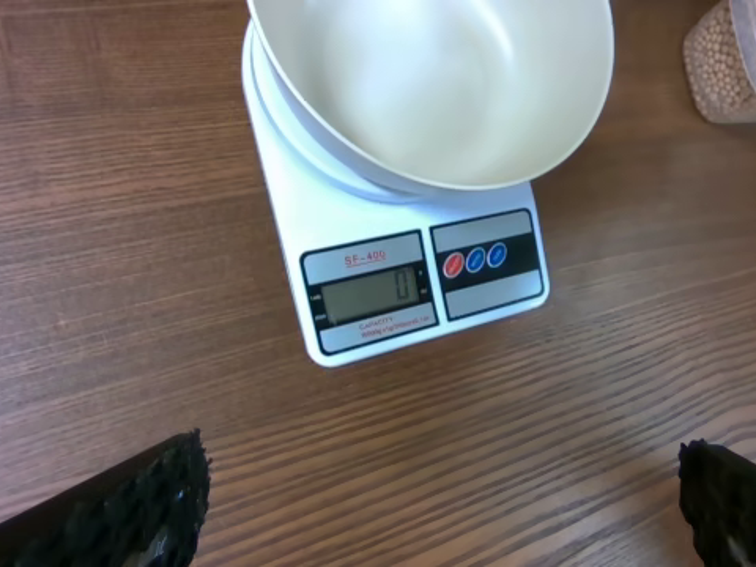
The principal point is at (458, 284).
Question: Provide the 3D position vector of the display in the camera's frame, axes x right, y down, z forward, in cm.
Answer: (-5.2, 0.7, 27.3)

